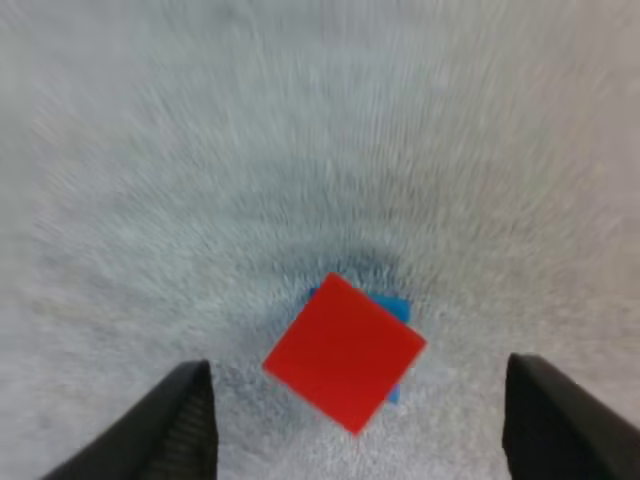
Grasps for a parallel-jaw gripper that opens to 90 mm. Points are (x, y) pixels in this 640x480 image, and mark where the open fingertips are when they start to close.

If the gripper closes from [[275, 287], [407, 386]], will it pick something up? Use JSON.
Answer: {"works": true}

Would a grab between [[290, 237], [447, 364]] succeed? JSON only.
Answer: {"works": true}

